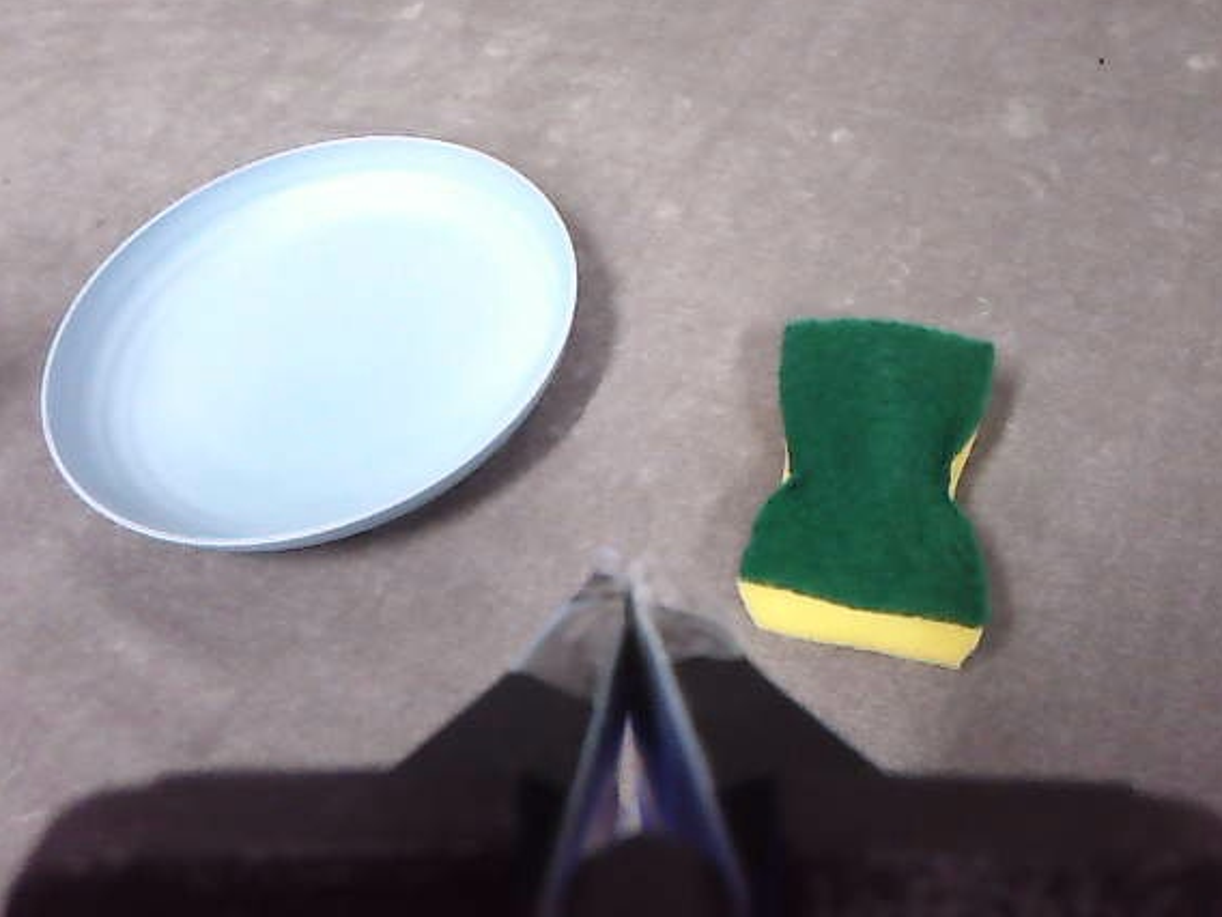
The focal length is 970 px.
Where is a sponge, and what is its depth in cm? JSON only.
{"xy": [872, 489], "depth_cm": 28.0}
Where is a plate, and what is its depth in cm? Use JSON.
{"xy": [315, 336], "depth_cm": 38.6}
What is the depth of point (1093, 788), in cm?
5.9
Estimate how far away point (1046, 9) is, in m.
0.461
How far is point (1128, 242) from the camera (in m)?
0.369
